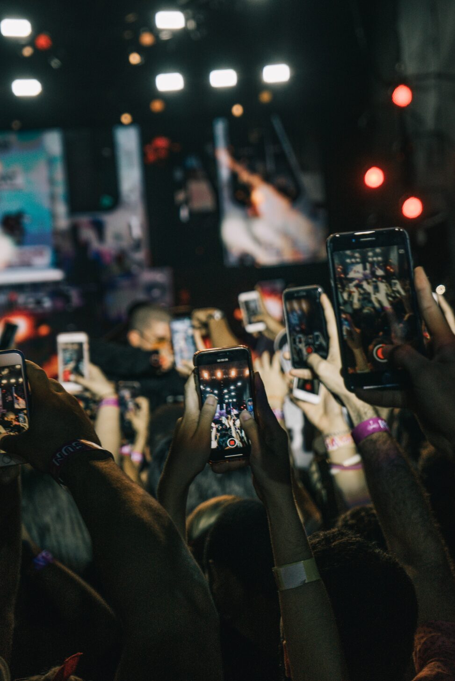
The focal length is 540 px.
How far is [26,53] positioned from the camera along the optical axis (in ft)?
24.1

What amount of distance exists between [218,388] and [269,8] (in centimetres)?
843

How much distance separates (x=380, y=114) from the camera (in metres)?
8.10

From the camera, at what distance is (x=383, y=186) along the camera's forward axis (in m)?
5.19

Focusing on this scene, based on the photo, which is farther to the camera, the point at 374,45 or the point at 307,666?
the point at 374,45

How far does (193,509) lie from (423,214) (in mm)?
3939

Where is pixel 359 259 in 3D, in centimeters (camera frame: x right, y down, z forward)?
(37, -22, 150)

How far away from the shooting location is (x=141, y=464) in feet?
9.65

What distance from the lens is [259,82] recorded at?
782 centimetres

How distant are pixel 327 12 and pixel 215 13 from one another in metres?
1.72

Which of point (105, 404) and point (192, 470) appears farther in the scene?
point (105, 404)

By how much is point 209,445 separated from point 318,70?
27.4ft

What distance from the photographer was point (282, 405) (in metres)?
2.60

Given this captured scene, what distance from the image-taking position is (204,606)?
3.47 feet

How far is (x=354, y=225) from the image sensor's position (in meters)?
8.73

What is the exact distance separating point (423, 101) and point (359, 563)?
654cm

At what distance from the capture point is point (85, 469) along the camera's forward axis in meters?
1.08

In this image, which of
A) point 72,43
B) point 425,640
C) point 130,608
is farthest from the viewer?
point 72,43

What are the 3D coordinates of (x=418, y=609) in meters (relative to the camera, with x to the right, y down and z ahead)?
(0.47, 0.66, 1.33)

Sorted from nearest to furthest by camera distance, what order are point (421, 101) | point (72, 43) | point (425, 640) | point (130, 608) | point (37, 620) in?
point (130, 608) → point (425, 640) → point (37, 620) → point (421, 101) → point (72, 43)

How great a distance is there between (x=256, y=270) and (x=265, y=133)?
7.16 ft

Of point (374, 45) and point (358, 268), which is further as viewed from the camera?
point (374, 45)

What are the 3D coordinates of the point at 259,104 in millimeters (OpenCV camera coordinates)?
(480, -3571, 8211)
